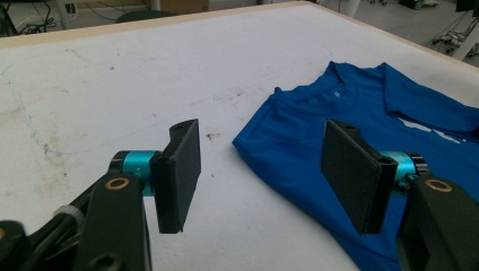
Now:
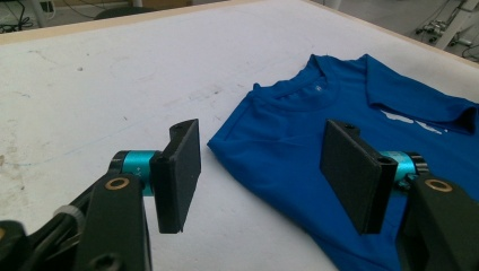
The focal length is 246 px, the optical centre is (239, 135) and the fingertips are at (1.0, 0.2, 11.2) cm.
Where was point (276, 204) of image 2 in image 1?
[297, 202]
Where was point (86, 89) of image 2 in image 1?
[118, 87]
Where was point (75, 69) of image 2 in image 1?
[107, 68]
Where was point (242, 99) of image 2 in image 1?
[264, 102]
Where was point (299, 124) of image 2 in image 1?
[319, 128]
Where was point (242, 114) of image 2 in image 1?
[264, 115]
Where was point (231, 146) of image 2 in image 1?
[253, 145]
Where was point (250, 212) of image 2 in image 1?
[272, 208]
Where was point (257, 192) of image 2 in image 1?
[278, 189]
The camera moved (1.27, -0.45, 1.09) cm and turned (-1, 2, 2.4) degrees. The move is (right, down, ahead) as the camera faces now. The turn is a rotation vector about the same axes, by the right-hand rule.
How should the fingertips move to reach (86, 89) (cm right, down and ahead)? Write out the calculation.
Match in image 1: (118, 87)
Lens distortion: small
Without the rotation = (118, 87) rotated by (1, -2, -2.4) degrees = (105, 87)
Disparity in x = 105 − 86 = 19 px
Pixels from centre = 105 − 239 = -134 px
Depth = (focal length × move right − pixels from centre × move ahead) ÷ disparity = (246 × 1.27 − (-134) × 1.09) ÷ 19 = (312.42 − (-146.06)) ÷ 19 = 458.48 ÷ 19 = 24.1 cm
Right of the camera ≈ -15.2 cm
Down from the camera ≈ -4.5 cm
From the fingertips = (right, down, depth) − fingertips = (-15.2, -4.5, 24.1) − (1.0, 0.2, 11.2) = (-16.2, -4.7, 12.9) cm
Would closing now pinch that exact spot? no
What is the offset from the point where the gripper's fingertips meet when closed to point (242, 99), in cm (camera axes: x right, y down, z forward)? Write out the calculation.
Match in image 1: (264, 102)
Lens distortion: small
Without the rotation = (264, 102) rotated by (1, -2, -2.4) degrees = (254, 97)
Disparity in x = 254 − 242 = 12 px
Pixels from centre = 254 − 239 = 15 px
Depth = (focal length × move right − pixels from centre × move ahead) ÷ disparity = (246 × 1.27 − 15 × 1.09) ÷ 12 = (312.42 − 16.35) ÷ 12 = 296.07 ÷ 12 = 24.7 cm
Right of the camera = (x − centre x) × depth ÷ focal length = (242 − 239) × 24.7 ÷ 246 = 0.3 cm
Down from the camera = (y − centre y) × depth ÷ focal length = (99 − 135) × 24.7 ÷ 246 = -3.6 cm
From the fingertips = (right, down, depth) − fingertips = (0.3, -3.6, 24.7) − (1.0, 0.2, 11.2) = (-0.7, -3.8, 13.5) cm
Would closing now pinch that exact spot? no
